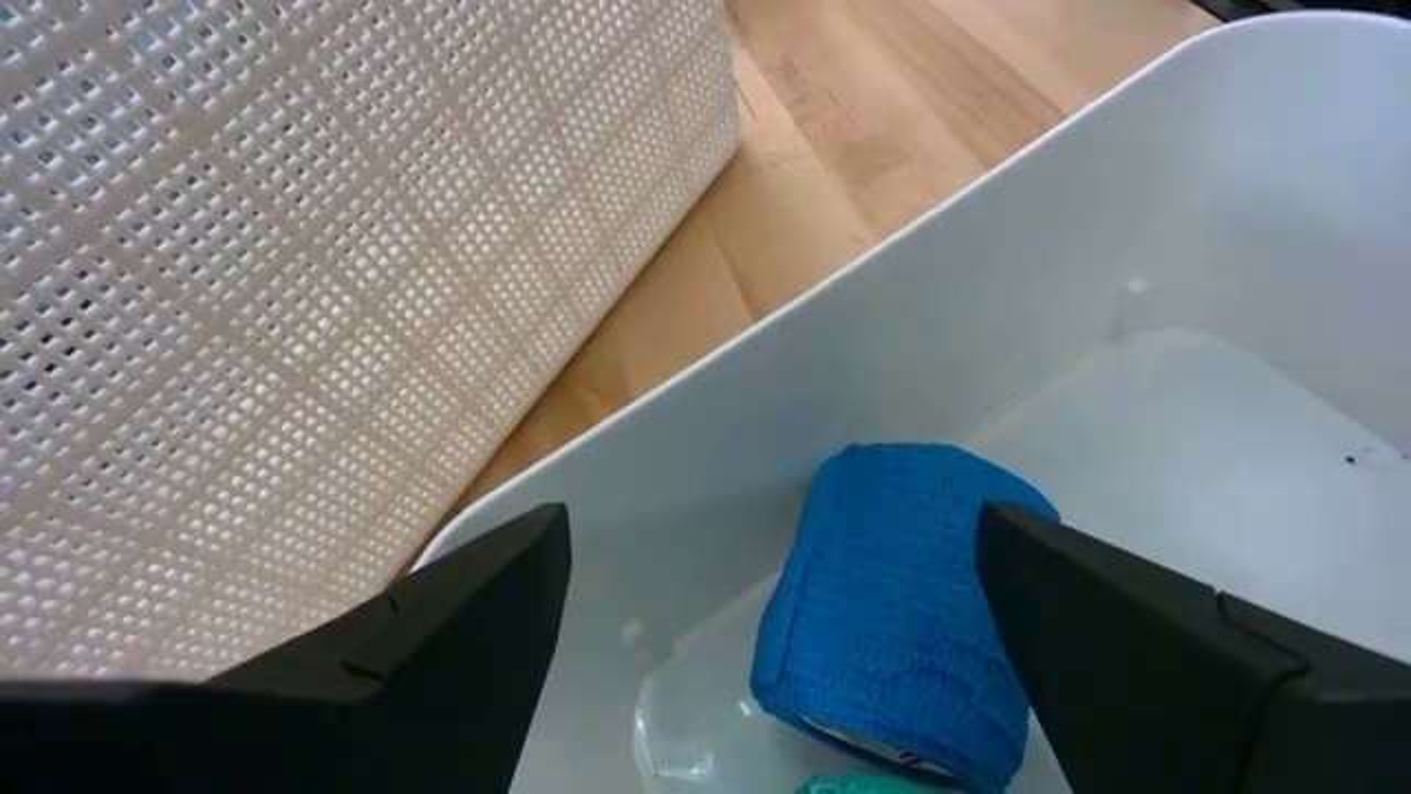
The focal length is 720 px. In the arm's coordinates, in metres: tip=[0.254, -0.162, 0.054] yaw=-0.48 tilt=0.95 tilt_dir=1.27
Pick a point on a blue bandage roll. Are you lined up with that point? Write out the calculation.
Blue bandage roll: at (896, 618)
Where the gripper would land if lowered vertically: (803, 589)
Gap right in the picture: about 0.015 m
Gap up in the picture: about -0.008 m
Picture right, in the arm's axes = (cos(yaw), sin(yaw)) = (cos(-0.48), sin(-0.48)) = (0.887, -0.462)
Picture up, in the arm's axes = (-sin(yaw), cos(yaw)) = (0.462, 0.887)
Move = gap right * picture right + gap up * picture up = 0.015 * (0.887, -0.462) + (-0.008) * (0.462, 0.887) = (0.010, -0.014) m
Target = tip + move = (0.254, -0.162) + (0.010, -0.014) = (0.264, -0.176) m
Length of the move = sqrt(0.010^2 + (-0.014)^2) = 0.017 m
Lined up (within 0.02 m)? 0.017 < 0.02, so yes
